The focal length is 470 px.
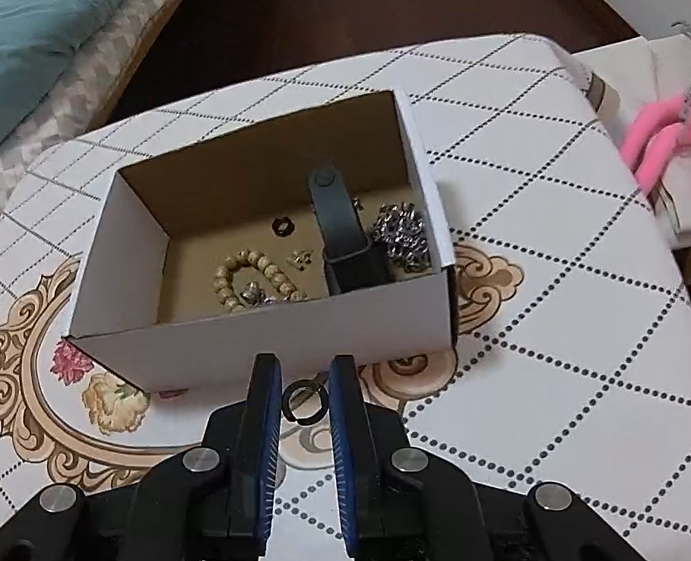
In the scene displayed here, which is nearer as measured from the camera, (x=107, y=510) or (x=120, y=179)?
(x=107, y=510)

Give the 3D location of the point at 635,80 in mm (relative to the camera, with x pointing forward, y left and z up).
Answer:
(601, -476, 308)

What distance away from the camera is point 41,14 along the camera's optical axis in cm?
45.7

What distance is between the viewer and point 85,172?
38.1cm

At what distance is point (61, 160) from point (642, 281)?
50.7 cm

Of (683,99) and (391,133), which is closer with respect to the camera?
(391,133)

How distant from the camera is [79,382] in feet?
0.83

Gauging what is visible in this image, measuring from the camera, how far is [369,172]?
0.27 m

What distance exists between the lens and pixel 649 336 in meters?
0.19

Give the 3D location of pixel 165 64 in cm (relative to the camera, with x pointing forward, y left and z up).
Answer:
(141.5, 61.7, 74.8)

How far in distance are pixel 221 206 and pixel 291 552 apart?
20.0 centimetres

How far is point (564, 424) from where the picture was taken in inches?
7.27

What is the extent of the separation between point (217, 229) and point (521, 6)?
1.31 meters

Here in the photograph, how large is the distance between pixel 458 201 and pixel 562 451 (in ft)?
0.49

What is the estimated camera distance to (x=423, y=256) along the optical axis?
242mm

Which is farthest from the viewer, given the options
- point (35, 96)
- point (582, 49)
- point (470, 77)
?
point (582, 49)

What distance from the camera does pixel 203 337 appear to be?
0.19m

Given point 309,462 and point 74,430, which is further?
point 74,430

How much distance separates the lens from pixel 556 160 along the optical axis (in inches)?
10.37

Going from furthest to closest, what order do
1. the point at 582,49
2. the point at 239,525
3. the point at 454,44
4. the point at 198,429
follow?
the point at 582,49 → the point at 454,44 → the point at 198,429 → the point at 239,525

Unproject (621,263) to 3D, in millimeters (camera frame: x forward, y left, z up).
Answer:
(217, -146, 7)

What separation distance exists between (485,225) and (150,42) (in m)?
0.82

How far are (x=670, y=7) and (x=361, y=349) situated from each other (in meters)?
1.00
